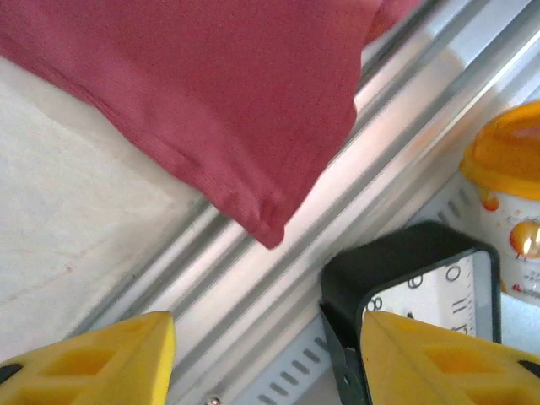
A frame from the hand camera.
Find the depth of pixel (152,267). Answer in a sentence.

The camera is separated from pixel (152,267) by 7.1 inches.

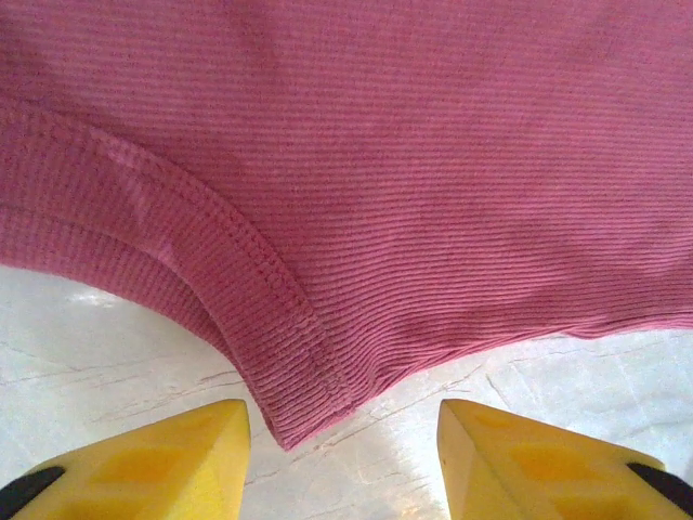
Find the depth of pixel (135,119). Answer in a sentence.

The camera is separated from pixel (135,119) by 3.3 inches.

